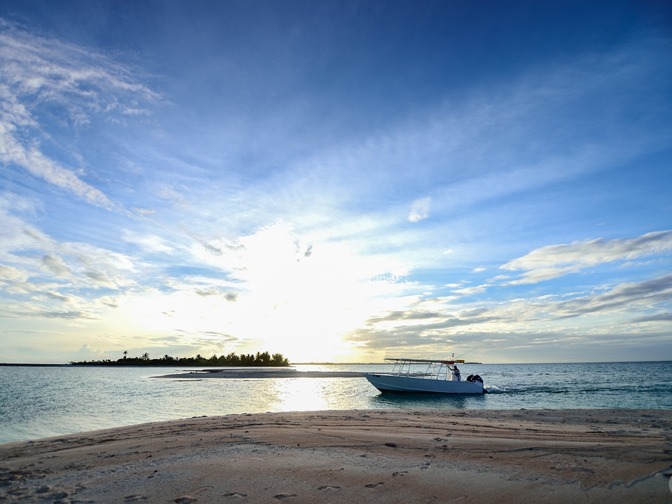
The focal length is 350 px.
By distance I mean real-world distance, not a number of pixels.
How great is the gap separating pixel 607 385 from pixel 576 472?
59527mm

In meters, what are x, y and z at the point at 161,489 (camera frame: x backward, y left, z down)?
(-6.80, 3.48, 4.75)

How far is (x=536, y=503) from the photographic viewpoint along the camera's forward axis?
621 centimetres

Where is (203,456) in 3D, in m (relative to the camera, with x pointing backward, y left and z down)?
(-9.16, 3.54, 5.49)

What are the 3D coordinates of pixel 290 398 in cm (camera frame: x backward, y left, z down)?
(-3660, 485, 1560)

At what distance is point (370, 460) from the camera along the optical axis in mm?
8671

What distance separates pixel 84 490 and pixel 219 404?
78.2ft

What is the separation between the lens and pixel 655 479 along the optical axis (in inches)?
293

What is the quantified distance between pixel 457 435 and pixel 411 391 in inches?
1267

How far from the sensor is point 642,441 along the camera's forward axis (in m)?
11.2

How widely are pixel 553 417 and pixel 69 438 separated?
75.6ft

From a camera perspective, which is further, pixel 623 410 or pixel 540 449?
pixel 623 410

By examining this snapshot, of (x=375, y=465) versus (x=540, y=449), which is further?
(x=540, y=449)

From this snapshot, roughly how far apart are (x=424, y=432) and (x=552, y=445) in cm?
410

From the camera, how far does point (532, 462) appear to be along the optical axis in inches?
338

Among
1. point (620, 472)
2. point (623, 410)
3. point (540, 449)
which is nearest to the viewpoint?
point (620, 472)

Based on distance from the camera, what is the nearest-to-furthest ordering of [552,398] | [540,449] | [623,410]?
1. [540,449]
2. [623,410]
3. [552,398]

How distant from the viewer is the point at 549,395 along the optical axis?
136 ft

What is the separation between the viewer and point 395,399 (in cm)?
3839

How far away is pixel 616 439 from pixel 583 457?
4.00m

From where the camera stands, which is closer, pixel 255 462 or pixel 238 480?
pixel 238 480

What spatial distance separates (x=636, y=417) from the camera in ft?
63.4

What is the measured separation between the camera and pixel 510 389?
50.7 metres
